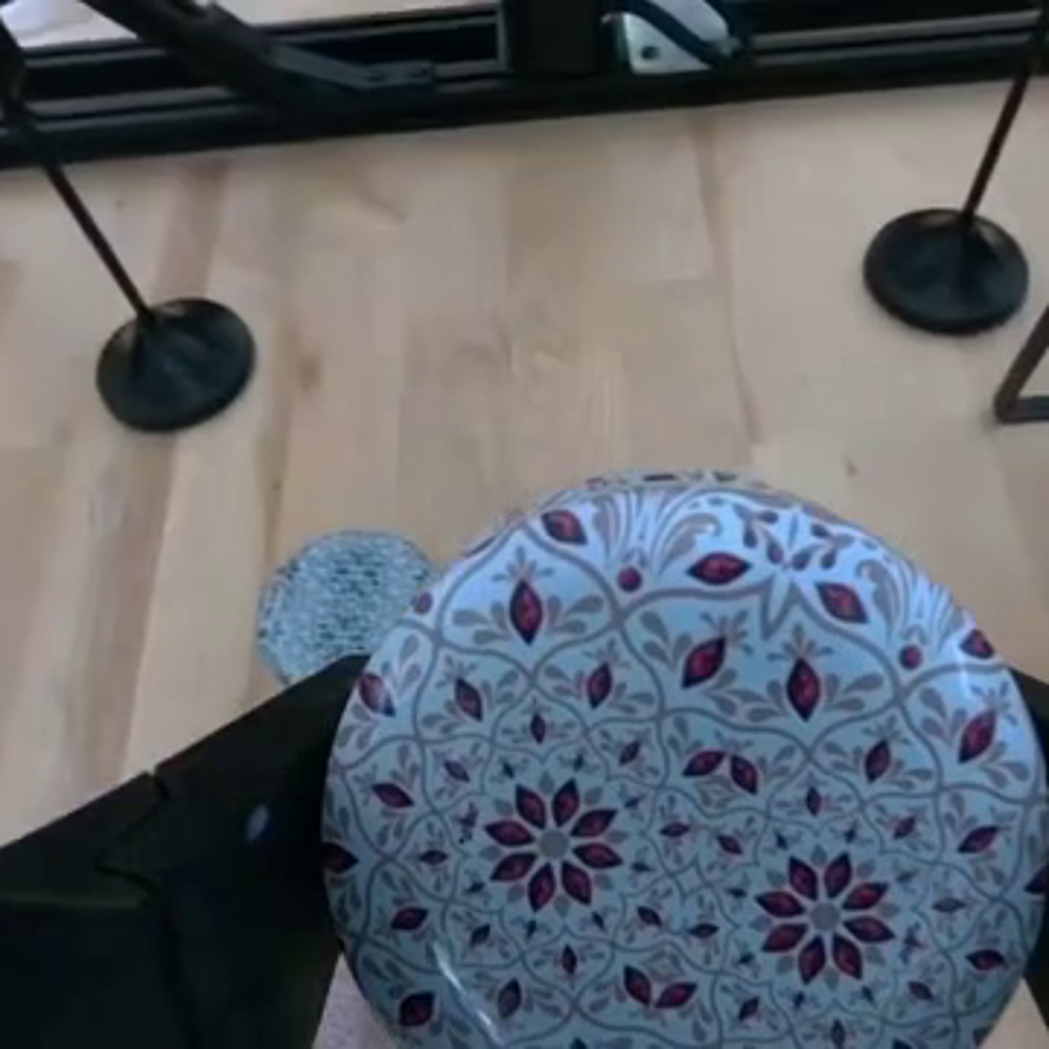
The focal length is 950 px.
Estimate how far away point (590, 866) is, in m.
0.077
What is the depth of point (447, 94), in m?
0.470
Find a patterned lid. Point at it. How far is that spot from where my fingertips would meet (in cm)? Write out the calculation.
Where the fingertips would meet: at (651, 687), depth ≈ 10.9 cm
Patterned lid: at (689, 791), depth ≈ 7.6 cm
Ahead = object depth − fingertip depth = 7.6 − 10.9 = -3.3 cm
Right of the fingertips ≈ 0.0 cm
Down from the fingertips ≈ 0.3 cm
Distance = √(ahead² + right² + down²) = √((-3.3)² + 0.0² + 0.3²) = 3.3 cm
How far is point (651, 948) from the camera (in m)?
0.077
